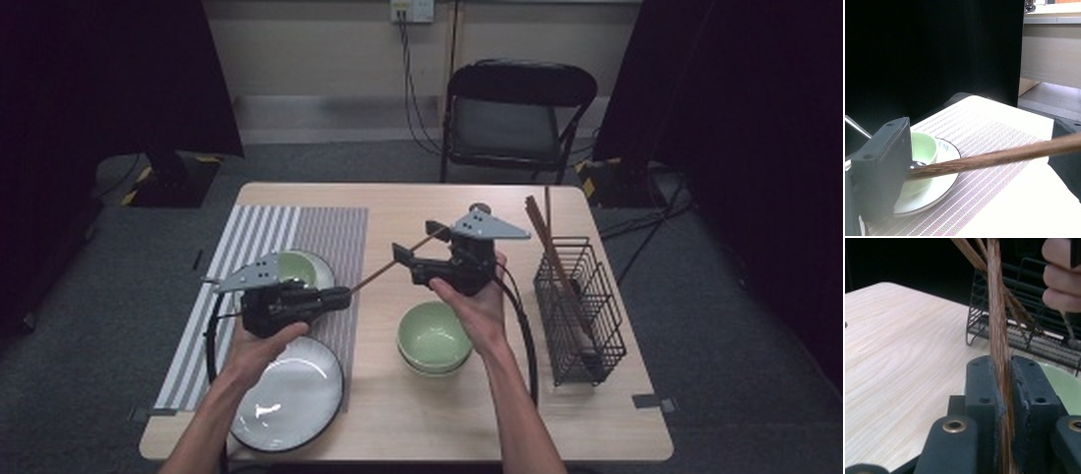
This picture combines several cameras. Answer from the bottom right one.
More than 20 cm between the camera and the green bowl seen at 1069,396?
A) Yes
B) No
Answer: A)
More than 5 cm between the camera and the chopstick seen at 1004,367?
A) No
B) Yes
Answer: B)
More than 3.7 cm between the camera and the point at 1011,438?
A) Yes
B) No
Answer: A)
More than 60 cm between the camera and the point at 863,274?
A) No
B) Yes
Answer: B)
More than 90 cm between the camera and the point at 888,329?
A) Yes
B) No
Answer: B)
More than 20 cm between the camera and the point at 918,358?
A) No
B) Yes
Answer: B)
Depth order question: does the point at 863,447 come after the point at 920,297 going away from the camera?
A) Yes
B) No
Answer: B)
